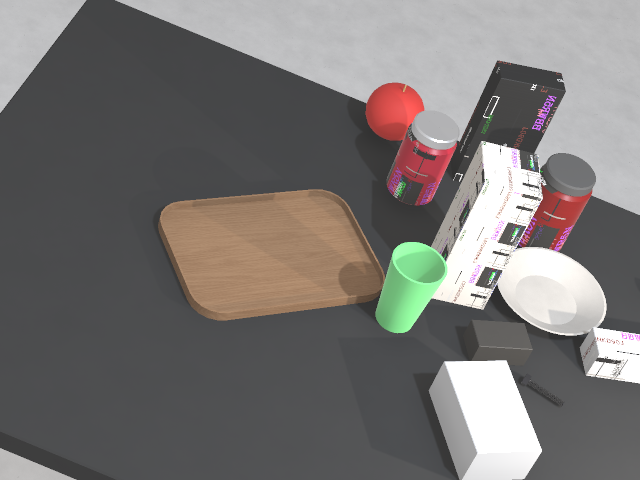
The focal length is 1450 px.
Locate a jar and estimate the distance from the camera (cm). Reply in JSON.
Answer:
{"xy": [423, 157], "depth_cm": 177.8}

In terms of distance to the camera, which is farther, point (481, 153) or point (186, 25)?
point (186, 25)

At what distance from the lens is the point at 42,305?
5.128 ft

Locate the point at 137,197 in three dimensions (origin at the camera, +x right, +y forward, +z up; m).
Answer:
(-0.216, 1.716, 0.050)

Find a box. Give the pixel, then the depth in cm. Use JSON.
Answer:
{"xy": [486, 222], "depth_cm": 164.3}

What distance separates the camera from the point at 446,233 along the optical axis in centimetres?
171.7

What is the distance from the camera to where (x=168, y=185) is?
5.725 ft

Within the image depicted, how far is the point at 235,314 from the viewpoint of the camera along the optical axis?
161.9 cm

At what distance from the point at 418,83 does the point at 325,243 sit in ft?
5.370

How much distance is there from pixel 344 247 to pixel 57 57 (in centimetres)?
44.9

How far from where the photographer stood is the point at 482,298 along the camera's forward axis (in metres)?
1.731

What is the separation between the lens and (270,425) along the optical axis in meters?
1.535

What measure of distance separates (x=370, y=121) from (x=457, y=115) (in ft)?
4.655

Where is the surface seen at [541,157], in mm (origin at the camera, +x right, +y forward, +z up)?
(498, 3261, 186)

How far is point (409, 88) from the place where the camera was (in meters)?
1.893

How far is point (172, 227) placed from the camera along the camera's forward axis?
1.694 meters

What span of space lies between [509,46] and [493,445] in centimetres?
213.6

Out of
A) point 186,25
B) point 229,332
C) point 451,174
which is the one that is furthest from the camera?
point 186,25
